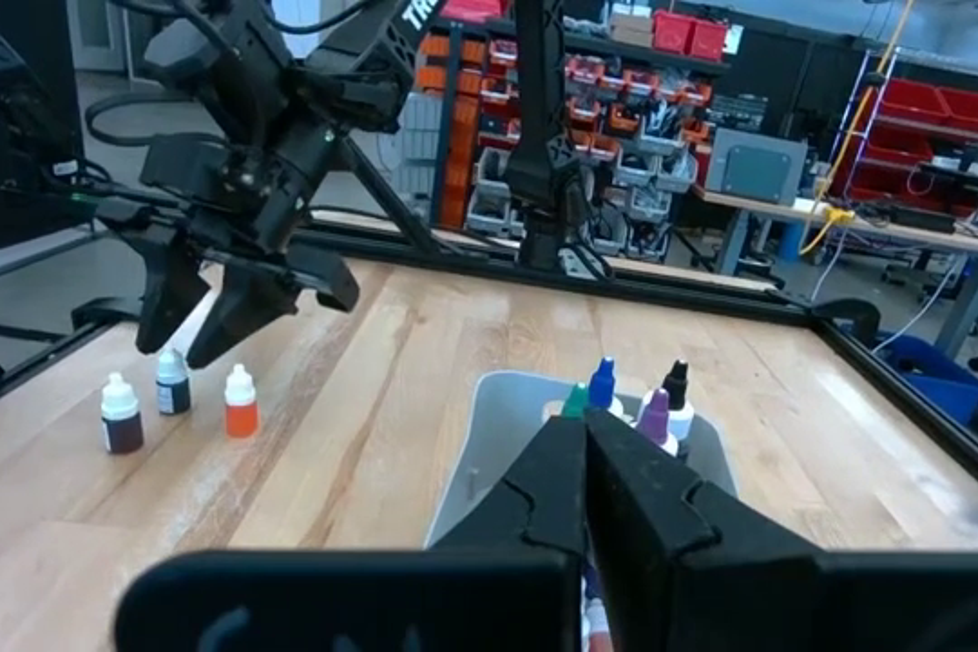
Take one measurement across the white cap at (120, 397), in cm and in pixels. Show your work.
True size ≈ 2.6 cm
Edge pixels: (120, 373), (120, 419)
Size in the image = 419 - 373 = 46 px
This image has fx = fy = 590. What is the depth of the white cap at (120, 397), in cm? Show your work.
Depth = focal length × true size / size in the image = 590 × 2.6 / 46 = 33.3 cm
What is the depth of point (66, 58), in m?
2.363
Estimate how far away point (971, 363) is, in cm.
253.9
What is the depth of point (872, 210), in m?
2.392
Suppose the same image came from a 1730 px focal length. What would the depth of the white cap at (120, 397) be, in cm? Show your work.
Depth = focal length × true size / size in the image = 1730 × 2.6 / 46 = 97.8 cm
